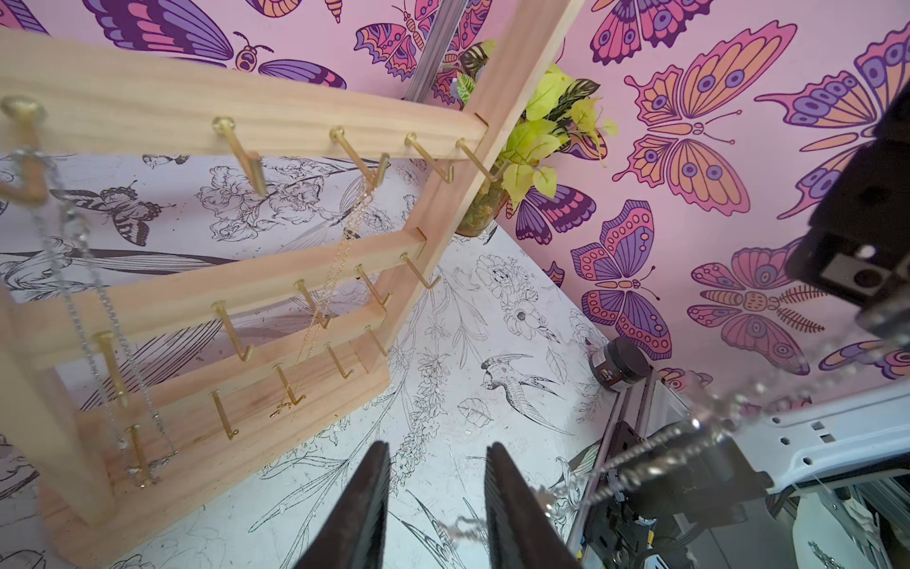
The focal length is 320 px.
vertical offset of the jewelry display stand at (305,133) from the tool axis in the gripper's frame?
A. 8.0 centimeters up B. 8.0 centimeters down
A.

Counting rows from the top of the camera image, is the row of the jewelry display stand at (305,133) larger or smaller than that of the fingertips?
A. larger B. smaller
B.

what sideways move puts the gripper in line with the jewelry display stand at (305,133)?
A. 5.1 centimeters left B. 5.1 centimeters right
A.

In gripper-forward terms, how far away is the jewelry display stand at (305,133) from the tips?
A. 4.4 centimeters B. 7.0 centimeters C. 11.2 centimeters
B.

